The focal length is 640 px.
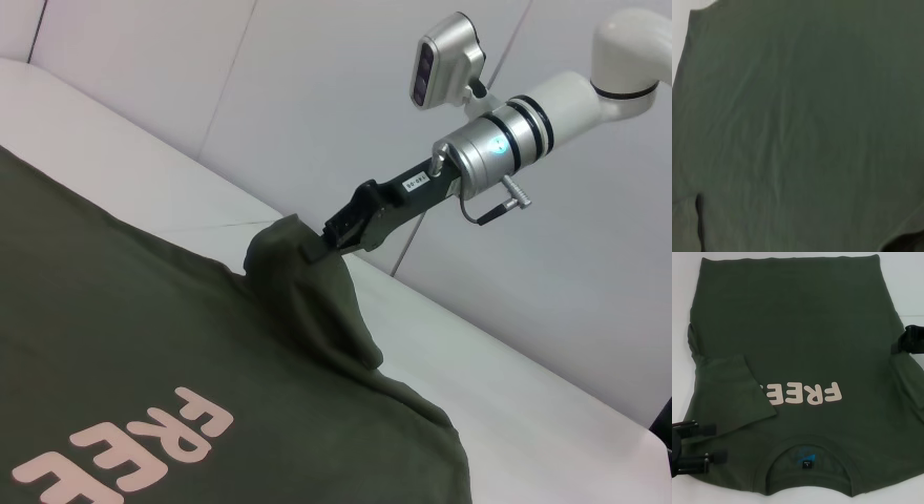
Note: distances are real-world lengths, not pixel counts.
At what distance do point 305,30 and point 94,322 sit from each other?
61.3 cm

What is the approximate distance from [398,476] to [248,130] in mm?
671

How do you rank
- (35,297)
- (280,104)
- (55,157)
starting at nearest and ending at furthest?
1. (35,297)
2. (55,157)
3. (280,104)

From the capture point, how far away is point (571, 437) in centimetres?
67.5

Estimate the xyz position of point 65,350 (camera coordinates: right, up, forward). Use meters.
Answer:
(-0.177, -0.063, 0.434)

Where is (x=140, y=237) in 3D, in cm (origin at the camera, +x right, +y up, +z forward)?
(-19.1, 1.9, 65.0)

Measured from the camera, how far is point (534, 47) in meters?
0.817

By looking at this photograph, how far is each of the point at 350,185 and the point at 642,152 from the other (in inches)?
15.14

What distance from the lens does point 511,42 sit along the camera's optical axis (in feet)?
2.716

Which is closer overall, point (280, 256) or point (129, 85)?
point (280, 256)

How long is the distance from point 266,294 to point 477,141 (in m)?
0.235

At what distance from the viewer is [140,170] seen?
87.6 cm

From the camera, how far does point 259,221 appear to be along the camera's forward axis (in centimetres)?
90.4

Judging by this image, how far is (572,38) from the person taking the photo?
79.8cm

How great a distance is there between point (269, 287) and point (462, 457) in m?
0.224

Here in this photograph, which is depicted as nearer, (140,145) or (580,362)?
(580,362)

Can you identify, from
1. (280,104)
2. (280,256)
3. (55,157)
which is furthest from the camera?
(280,104)

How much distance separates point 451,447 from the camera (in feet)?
1.718

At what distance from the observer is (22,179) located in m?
0.665

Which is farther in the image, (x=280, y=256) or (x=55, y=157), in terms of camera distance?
(x=55, y=157)

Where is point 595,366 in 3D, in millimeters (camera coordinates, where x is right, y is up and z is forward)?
(346, -143, 838)

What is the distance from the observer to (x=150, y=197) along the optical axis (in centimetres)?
79.8

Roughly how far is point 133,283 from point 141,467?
0.745 ft
